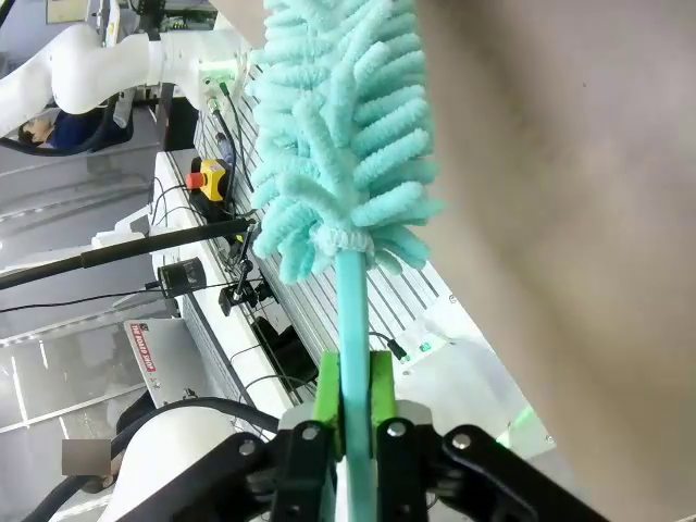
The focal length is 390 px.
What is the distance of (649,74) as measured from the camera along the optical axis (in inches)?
5.89

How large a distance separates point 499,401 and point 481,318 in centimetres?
18.4

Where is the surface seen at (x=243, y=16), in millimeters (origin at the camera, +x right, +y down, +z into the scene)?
(-142, -341, 442)

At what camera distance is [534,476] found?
78mm

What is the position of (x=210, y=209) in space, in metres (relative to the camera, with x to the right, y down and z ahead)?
(-0.338, -0.147, 0.916)

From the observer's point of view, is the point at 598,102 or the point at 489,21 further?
the point at 489,21

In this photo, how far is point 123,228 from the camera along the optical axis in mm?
1048

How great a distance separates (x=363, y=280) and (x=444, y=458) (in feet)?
0.195

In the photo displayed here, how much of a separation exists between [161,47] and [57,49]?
215 millimetres

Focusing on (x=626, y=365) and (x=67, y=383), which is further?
(x=67, y=383)

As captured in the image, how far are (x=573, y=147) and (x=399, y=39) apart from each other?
5.67 inches

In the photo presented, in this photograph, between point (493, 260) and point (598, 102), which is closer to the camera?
point (598, 102)

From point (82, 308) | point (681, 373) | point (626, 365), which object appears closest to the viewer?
point (681, 373)

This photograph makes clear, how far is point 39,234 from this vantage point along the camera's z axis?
9.304ft

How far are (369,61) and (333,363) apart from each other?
10.1cm

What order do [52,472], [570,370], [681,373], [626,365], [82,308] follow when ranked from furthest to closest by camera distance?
[82,308] → [52,472] → [570,370] → [626,365] → [681,373]

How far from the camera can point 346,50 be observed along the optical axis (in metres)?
0.116

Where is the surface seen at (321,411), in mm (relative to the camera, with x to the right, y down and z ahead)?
(-8, 42, 112)

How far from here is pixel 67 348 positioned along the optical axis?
8.360 ft

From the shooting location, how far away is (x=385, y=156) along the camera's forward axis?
0.375 feet

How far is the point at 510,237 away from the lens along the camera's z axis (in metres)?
0.253

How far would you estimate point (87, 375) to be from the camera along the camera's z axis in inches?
100.00

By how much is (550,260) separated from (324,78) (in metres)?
0.190
